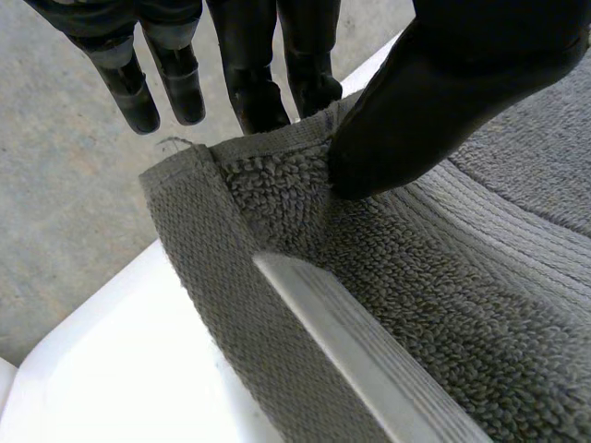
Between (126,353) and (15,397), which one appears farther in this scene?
(15,397)

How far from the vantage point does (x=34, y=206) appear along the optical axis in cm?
49.2

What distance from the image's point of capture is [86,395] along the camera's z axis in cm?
32.8

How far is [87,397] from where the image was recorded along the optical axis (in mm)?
325

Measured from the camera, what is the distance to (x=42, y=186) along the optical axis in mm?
493

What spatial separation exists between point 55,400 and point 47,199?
274mm

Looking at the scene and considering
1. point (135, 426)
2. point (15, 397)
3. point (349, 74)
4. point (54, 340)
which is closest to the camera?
point (135, 426)

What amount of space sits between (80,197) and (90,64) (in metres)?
0.185

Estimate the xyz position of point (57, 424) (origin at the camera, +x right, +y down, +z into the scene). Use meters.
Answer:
(-0.212, 0.177, 0.319)

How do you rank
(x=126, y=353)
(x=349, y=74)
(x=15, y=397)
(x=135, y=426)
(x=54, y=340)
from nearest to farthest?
(x=135, y=426), (x=126, y=353), (x=15, y=397), (x=54, y=340), (x=349, y=74)

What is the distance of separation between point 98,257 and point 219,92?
319 millimetres

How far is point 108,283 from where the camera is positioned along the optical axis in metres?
0.546

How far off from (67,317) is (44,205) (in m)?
0.168

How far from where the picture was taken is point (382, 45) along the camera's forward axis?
0.728 metres

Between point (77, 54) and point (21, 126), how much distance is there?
4.76 inches

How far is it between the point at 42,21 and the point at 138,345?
433 millimetres

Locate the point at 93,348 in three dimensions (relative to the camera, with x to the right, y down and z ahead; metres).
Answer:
(-0.224, 0.137, 0.397)

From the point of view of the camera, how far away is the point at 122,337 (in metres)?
0.379

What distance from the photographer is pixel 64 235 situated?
1.687 ft

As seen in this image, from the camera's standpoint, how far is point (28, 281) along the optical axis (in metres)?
0.503

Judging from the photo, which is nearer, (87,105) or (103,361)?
(103,361)

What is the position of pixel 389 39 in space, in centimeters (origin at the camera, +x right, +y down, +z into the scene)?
(18.9, -37.9, 73.4)

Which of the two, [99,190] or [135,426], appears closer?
[135,426]
